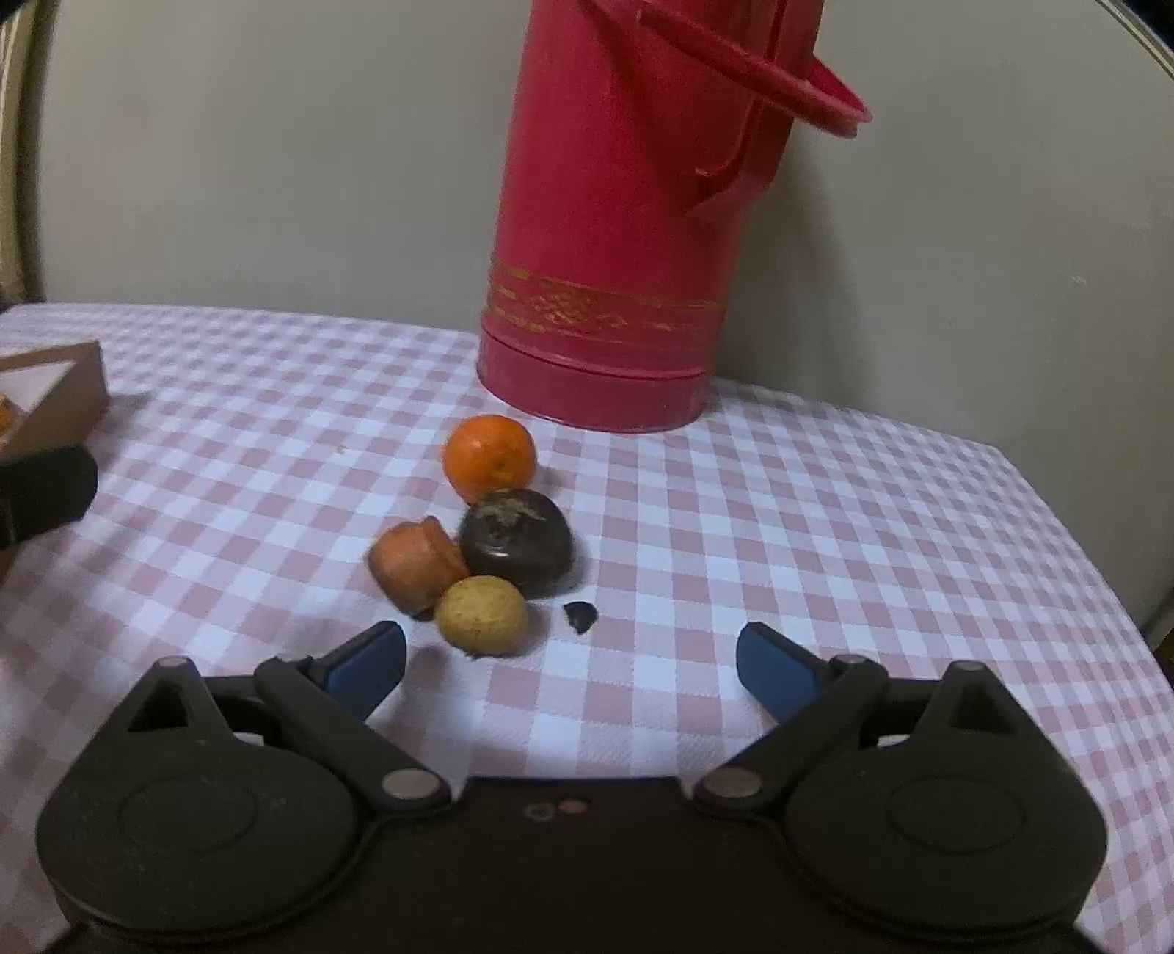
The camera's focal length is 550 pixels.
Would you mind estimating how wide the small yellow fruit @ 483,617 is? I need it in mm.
About 28 millimeters.

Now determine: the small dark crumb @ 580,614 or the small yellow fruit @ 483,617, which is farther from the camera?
The small dark crumb.

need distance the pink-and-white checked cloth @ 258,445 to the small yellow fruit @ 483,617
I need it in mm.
About 169 millimeters.

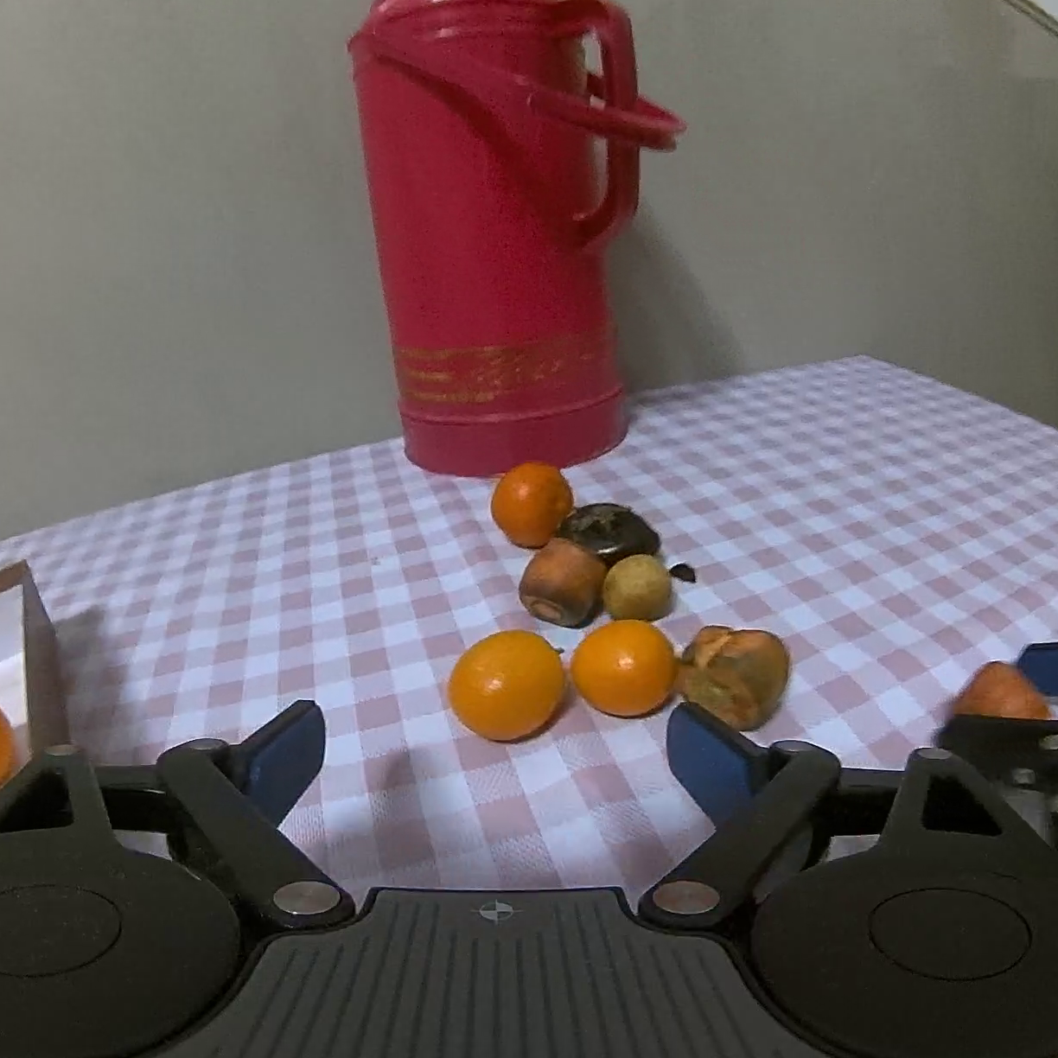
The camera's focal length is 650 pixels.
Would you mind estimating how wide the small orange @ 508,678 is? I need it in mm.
About 36 millimeters.

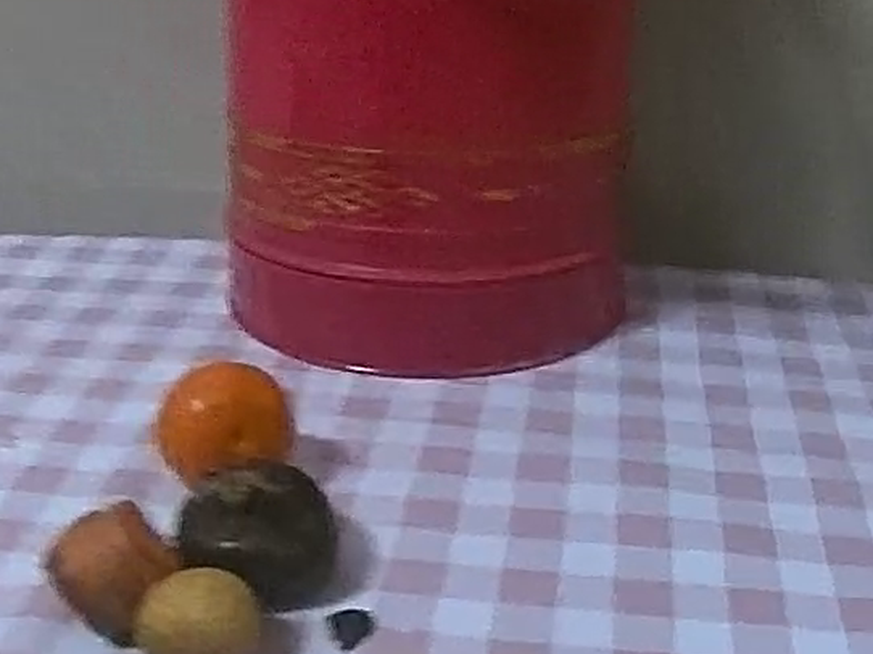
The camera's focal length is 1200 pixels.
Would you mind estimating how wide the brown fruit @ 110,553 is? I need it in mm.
About 27 millimeters.

